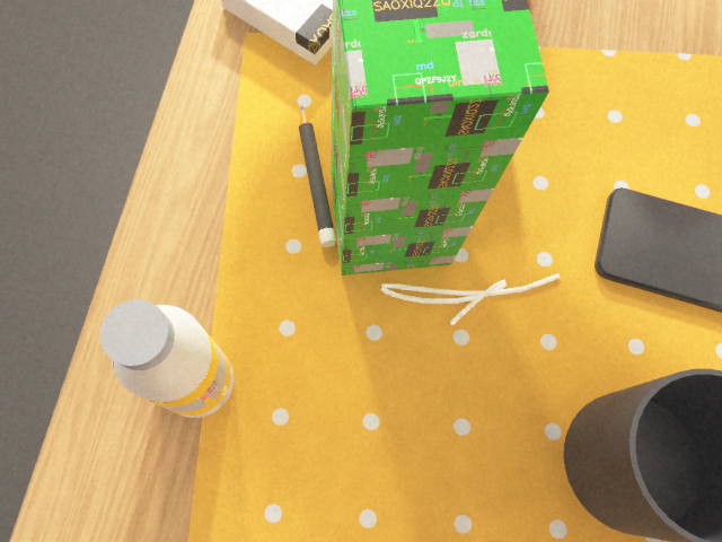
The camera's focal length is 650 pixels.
(1) What's the camera depth reading for the pen at pixel (316, 182) (mm)?
Solution: 458mm.
(2) What's the distance to the mug at pixel (689, 460) from the camera position (mm)?
Solution: 418mm.
(3) i need the depth for the surface at (697, 506)
Report lengths in mm.
Solution: 403mm.
(4) What is the Euclidean distance between the surface at (372, 302) and the box at pixel (424, 122) (mm)?
Solution: 198mm.
(5) ok so the box at pixel (424, 122) and the surface at (281, 11), which one is further away from the camera in this shot
Solution: The surface at (281, 11).
(6) Q: distance between the pen at pixel (316, 182) and the mug at pixel (689, 460) (mm)?
Solution: 302mm.
(7) Is the surface at (372, 302) nearer the camera than the surface at (185, 10), or is it the reverse?
Solution: The surface at (372, 302).
